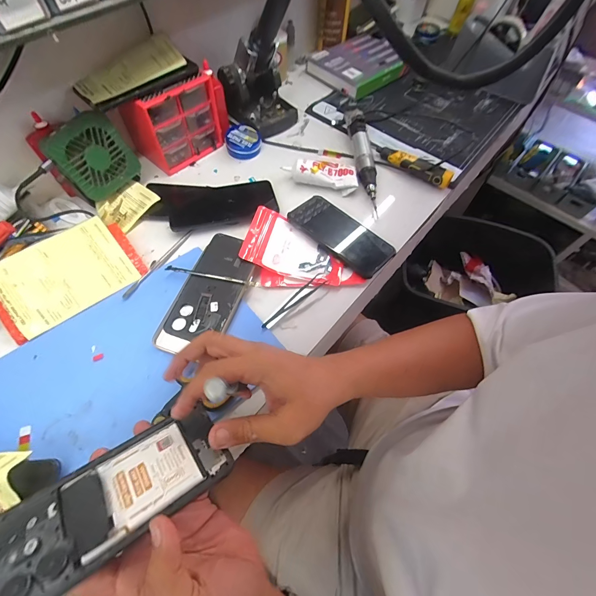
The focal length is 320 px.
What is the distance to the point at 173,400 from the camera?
35.0 cm

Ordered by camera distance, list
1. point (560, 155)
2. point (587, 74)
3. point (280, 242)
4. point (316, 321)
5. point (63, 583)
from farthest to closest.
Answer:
point (587, 74) → point (560, 155) → point (280, 242) → point (316, 321) → point (63, 583)

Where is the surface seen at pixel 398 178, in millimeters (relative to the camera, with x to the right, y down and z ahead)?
(182, -218, 576)

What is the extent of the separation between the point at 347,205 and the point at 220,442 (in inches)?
15.89

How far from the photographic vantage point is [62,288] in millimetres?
416

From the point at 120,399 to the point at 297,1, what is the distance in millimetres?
823

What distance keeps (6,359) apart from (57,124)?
326 millimetres

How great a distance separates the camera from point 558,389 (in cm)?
25.6

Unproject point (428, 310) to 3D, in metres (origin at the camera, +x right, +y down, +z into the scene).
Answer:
(0.440, 0.042, 1.068)

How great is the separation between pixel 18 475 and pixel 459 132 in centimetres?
82.1

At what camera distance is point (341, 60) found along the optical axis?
2.346 feet

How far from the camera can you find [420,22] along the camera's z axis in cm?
91.8

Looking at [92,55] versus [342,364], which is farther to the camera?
[92,55]

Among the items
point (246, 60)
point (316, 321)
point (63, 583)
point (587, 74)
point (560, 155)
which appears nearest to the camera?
point (63, 583)

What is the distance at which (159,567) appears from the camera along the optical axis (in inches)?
7.88

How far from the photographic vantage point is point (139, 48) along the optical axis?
477mm

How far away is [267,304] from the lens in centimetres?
45.8

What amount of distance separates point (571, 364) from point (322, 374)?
0.656 feet

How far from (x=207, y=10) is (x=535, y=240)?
101.8 cm

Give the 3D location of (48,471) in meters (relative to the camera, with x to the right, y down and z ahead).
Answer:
(-0.245, 0.170, 0.312)

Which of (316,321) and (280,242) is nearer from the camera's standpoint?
(316,321)

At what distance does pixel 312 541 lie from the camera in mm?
457

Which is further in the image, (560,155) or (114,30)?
(560,155)
